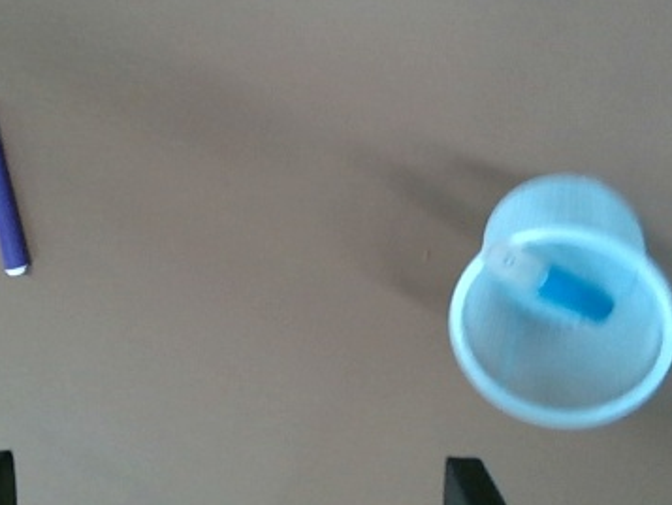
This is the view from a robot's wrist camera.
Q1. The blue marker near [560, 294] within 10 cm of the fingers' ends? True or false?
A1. False.

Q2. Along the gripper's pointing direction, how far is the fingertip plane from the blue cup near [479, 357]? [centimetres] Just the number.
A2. 15.8

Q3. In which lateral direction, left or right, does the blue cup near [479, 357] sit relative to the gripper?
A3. right

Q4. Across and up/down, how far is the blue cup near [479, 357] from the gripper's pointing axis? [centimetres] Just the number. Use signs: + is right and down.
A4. 9.9, 2.5

